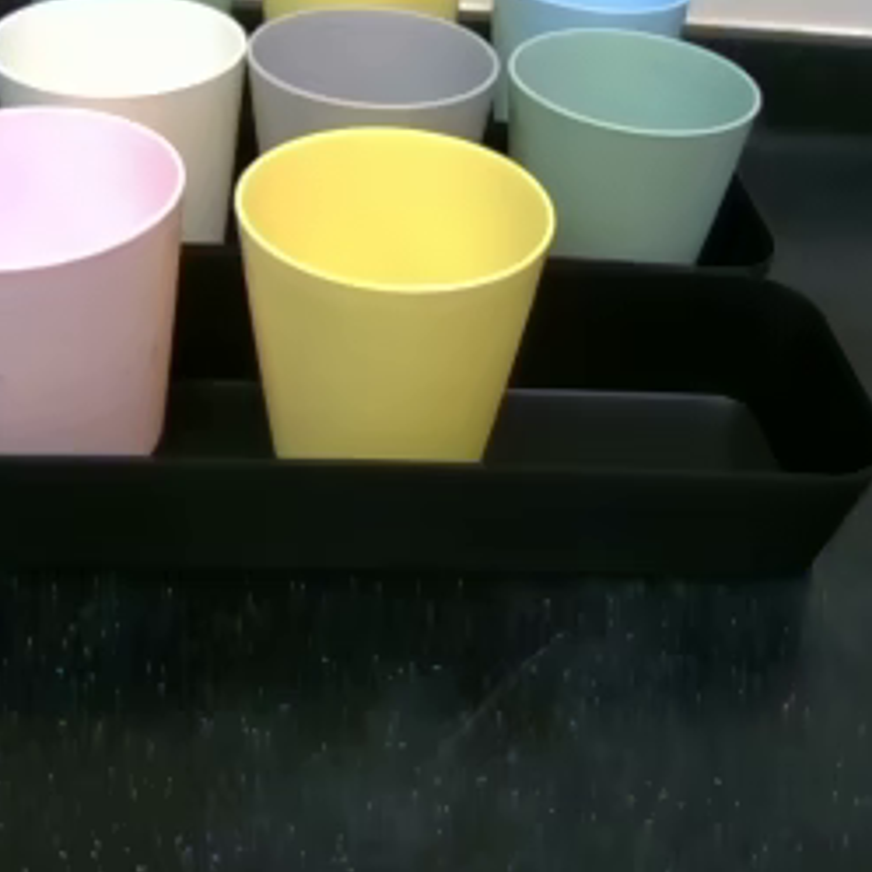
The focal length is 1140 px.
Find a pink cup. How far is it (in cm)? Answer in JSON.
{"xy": [12, 208], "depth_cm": 28.8}
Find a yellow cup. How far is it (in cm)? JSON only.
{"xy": [390, 218], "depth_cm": 30.1}
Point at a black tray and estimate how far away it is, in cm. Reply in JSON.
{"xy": [649, 386], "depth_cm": 35.0}
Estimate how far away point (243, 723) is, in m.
0.250
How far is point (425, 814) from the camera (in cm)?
23.6
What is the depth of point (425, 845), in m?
0.230
